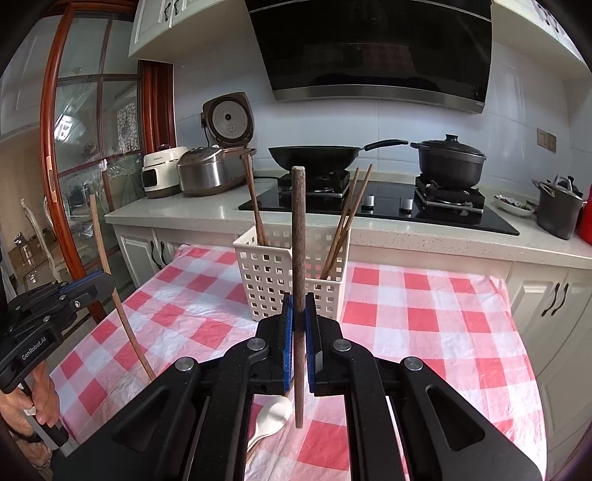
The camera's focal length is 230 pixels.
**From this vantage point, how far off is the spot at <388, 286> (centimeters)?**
Approximately 42.7 cm.

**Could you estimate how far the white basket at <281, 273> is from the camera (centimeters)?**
Approximately 29.7 cm.

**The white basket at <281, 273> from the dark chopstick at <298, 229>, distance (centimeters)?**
Approximately 20.3 cm.

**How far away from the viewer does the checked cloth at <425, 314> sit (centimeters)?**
Approximately 34.3 cm.

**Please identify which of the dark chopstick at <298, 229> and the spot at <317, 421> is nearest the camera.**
The dark chopstick at <298, 229>.

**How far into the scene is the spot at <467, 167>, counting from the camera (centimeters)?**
Approximately 48.9 cm.

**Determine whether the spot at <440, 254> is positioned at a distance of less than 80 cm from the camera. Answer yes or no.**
Yes.

